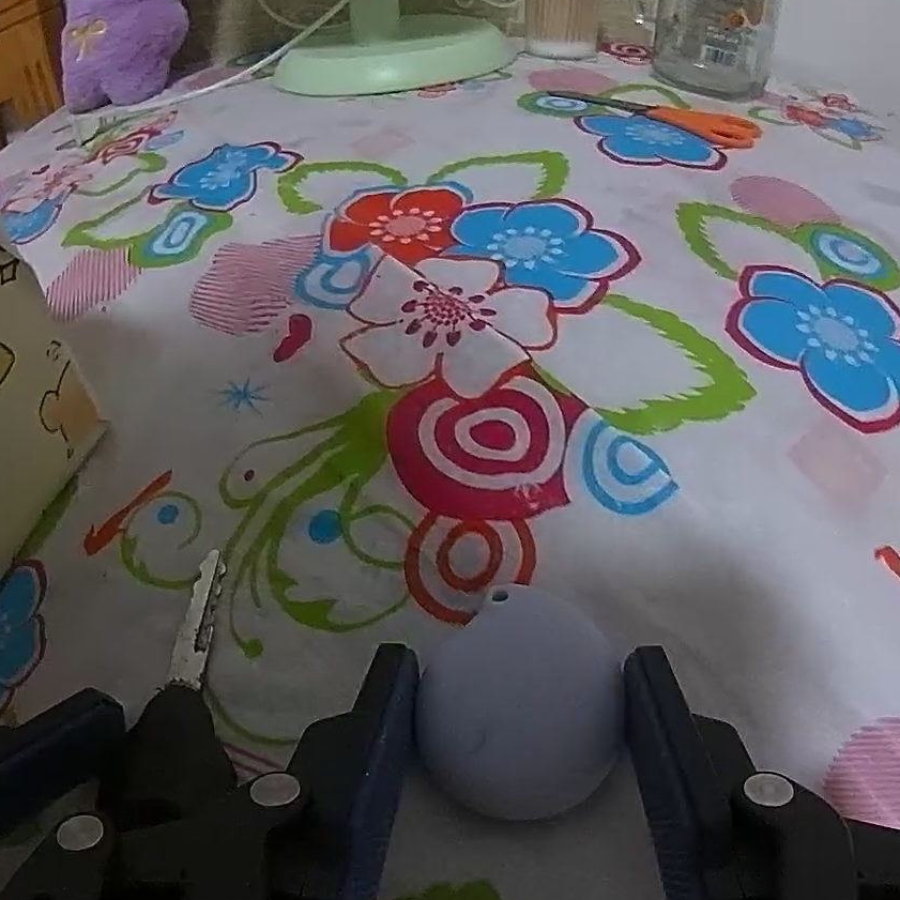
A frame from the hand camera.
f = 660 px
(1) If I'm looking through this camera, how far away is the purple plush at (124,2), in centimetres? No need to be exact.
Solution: Looks like 34 centimetres.
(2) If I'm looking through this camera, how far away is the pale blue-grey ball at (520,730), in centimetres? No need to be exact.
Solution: Looks like 11 centimetres.
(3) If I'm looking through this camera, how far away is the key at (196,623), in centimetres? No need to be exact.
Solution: Looks like 13 centimetres.
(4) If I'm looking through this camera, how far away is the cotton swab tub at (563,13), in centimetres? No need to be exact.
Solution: Looks like 38 centimetres.
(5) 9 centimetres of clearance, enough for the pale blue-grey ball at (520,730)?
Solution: Yes
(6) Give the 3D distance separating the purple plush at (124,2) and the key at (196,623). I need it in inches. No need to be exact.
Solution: I get 21 inches.
